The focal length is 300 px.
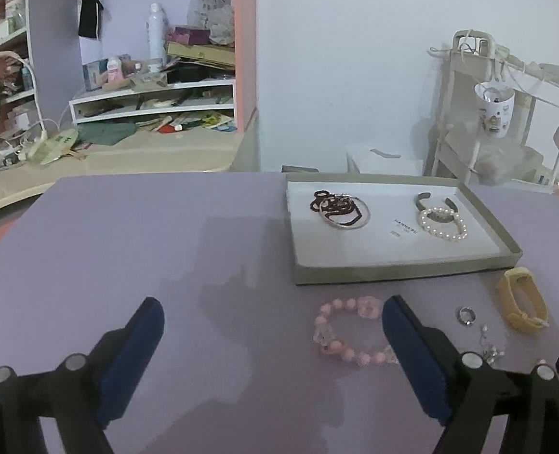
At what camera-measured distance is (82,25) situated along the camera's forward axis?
624 millimetres

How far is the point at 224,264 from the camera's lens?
306 mm

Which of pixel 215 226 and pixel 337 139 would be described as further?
pixel 337 139

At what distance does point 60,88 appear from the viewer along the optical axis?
0.647 metres

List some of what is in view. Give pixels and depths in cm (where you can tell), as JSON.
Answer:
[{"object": "silver ring", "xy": [465, 315]}, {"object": "pearl bracelet", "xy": [443, 224]}, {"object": "yellow watch", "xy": [521, 305]}, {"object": "shallow grey tray", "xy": [400, 270], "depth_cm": 27.9}, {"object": "pink bead bracelet", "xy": [348, 334]}, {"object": "silver bangle", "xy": [340, 207]}]

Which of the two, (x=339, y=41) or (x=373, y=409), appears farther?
(x=339, y=41)

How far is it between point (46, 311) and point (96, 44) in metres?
0.885

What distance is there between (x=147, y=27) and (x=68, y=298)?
757 millimetres

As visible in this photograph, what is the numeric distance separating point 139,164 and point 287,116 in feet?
1.639

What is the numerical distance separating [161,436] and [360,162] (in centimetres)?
86.7

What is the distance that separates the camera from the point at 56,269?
0.281 m

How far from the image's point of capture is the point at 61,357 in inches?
7.76

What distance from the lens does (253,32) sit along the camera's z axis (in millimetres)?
673

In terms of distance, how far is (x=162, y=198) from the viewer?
406 mm

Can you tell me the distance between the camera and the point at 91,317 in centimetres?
23.7

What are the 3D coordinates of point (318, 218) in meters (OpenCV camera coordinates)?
(0.050, -0.011, 0.375)

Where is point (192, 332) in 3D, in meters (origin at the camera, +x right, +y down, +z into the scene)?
(-0.075, 0.092, 0.238)

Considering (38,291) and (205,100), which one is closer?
(38,291)
